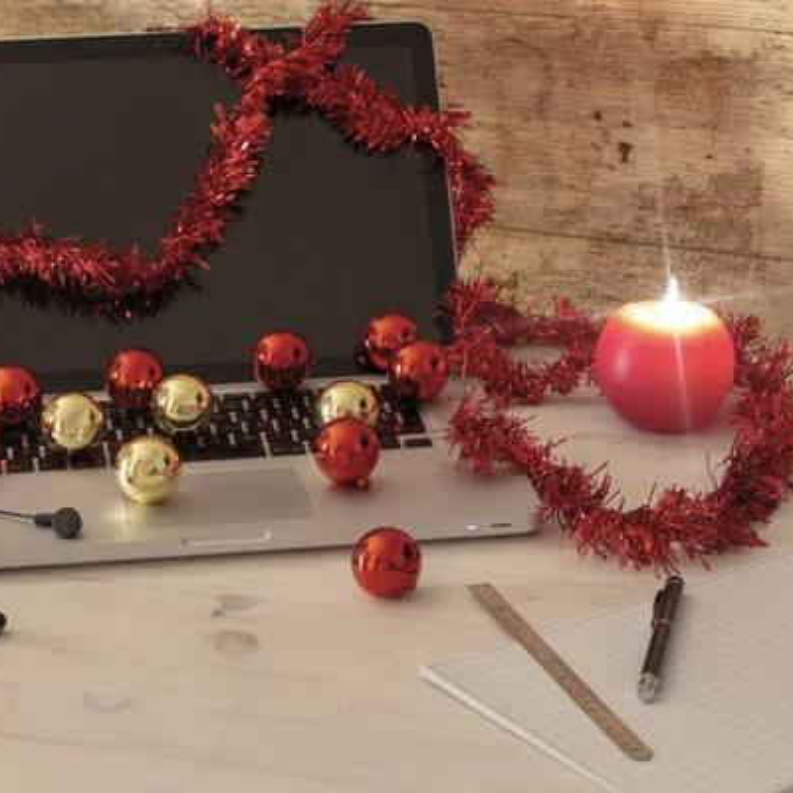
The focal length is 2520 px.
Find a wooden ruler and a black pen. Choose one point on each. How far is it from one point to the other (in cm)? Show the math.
Wooden ruler: pixel (562, 673), depth ≈ 123.4 cm
Black pen: pixel (659, 637), depth ≈ 125.2 cm
Gap across the image ≈ 5.2 cm
Depth gap = 125.2 - 123.4 = 1.8 cm
Distance = √(gap across the image² + depth gap²) = √(5.2² + 1.8²) = 5.5 cm
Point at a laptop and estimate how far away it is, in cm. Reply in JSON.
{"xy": [252, 284], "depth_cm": 157.6}
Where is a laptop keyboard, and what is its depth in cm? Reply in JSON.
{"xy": [215, 443], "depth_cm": 146.2}
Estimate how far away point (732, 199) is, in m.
1.761
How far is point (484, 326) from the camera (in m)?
1.605
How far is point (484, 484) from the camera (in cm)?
140.8
